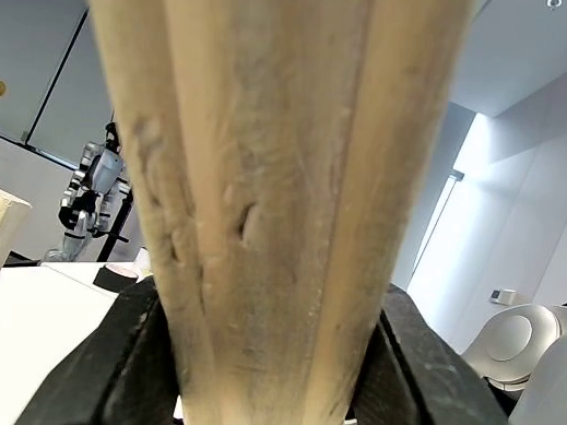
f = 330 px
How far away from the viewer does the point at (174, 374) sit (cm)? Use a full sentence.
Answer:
The point at (174, 374) is at a depth of 7.2 centimeters.
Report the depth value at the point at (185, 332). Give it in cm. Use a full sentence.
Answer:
The distance between the lens and the point at (185, 332) is 6.0 centimeters.
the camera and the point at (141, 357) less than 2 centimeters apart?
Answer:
no
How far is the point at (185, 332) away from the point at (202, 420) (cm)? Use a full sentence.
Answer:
distance from the point at (185, 332) to the point at (202, 420) is roughly 2.8 centimeters
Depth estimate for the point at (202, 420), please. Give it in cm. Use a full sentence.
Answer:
From the viewpoint of this photo, the point at (202, 420) is 7.2 centimeters away.
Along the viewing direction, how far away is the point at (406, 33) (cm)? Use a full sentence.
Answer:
The camera sees the point at (406, 33) at a depth of 4.2 centimeters.
